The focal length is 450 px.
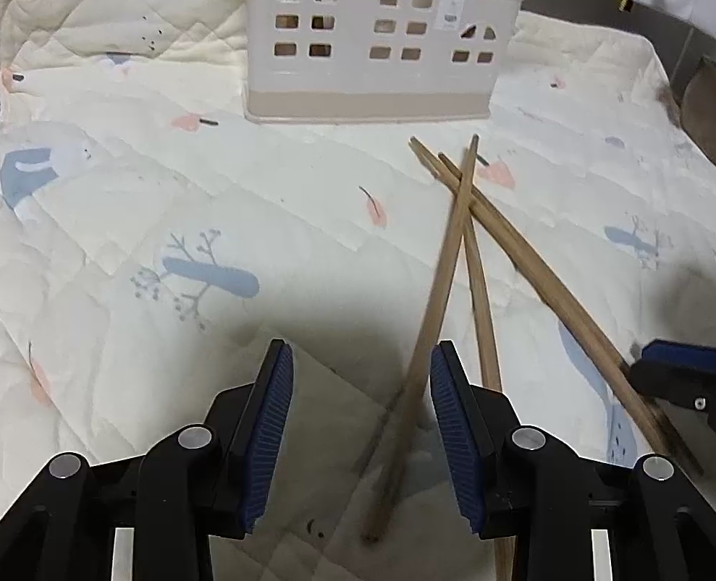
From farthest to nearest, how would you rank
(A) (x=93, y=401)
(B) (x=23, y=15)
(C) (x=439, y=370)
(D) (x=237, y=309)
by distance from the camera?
(B) (x=23, y=15), (D) (x=237, y=309), (A) (x=93, y=401), (C) (x=439, y=370)

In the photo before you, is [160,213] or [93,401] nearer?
[93,401]

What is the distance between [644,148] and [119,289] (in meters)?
0.434

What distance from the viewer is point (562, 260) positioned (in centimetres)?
23.1

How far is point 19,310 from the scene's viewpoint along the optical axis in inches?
6.39

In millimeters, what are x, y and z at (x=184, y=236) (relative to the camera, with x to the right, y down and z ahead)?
(-86, -25, 208)

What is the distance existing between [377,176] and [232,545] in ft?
0.687

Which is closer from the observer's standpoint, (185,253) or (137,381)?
(137,381)

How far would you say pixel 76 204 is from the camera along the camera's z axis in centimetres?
20.9

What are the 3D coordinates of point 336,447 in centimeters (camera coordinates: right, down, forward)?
(-0.8, 5.7, 15.5)

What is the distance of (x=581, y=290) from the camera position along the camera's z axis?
0.218 m

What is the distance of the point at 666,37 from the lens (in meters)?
0.444

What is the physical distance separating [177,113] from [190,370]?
0.196m

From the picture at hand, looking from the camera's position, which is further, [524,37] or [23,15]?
[524,37]

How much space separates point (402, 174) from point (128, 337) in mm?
180

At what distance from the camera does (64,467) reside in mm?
66

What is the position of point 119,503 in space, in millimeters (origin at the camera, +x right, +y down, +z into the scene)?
(-45, 42, 69)

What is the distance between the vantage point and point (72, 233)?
0.197 metres

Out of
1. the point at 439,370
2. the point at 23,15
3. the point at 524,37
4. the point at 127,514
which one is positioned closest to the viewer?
the point at 127,514

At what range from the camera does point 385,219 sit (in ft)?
0.772

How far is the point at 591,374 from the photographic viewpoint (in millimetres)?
185

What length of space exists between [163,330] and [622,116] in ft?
1.529

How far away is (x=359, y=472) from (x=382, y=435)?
0.67 inches
